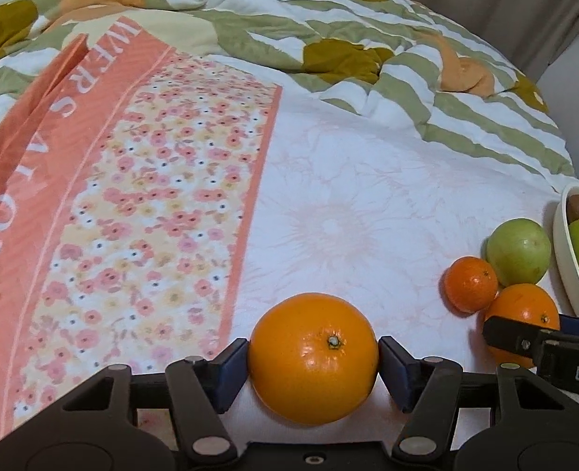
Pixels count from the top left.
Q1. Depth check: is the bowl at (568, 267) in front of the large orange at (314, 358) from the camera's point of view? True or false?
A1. False

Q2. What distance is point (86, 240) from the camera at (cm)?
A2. The camera is 17.5cm from point (86, 240).

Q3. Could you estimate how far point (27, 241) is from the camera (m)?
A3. Looks like 0.165m.

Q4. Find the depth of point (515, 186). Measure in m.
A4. Looks like 0.300m.

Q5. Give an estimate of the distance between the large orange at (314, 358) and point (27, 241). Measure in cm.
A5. Best guess: 17.5cm.

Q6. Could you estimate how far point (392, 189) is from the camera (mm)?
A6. The camera is 244mm from point (392, 189).

